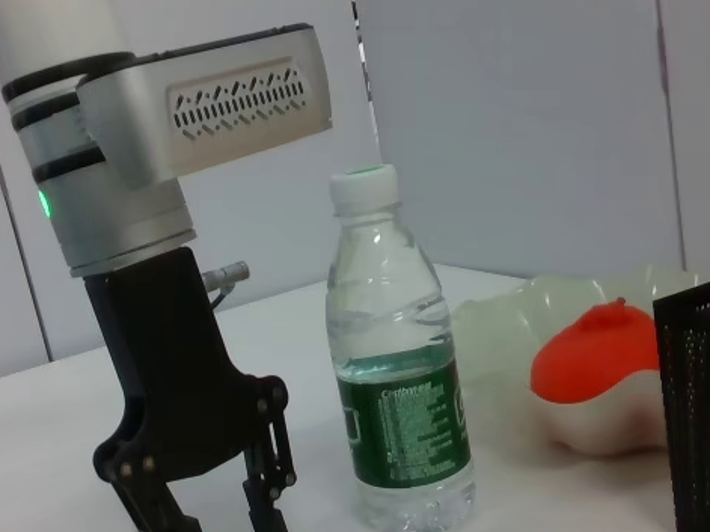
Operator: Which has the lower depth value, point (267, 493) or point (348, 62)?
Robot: point (267, 493)
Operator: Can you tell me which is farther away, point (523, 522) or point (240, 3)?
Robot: point (240, 3)
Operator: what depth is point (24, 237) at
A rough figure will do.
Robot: ~87 cm
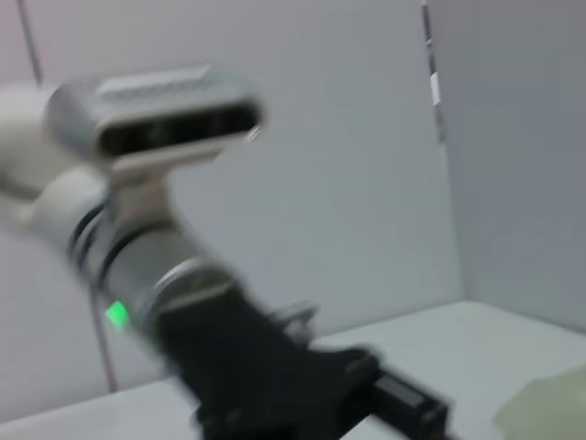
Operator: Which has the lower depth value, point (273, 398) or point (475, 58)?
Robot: point (273, 398)
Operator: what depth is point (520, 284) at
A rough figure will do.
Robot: ~93 cm
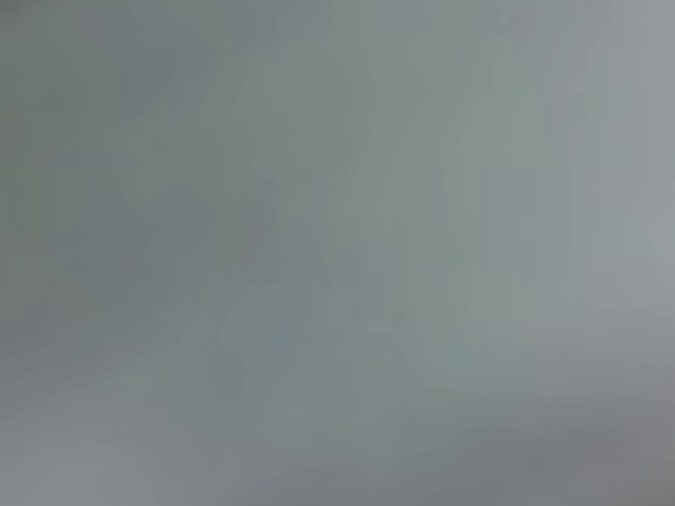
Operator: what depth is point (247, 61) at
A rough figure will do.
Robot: ~23 cm
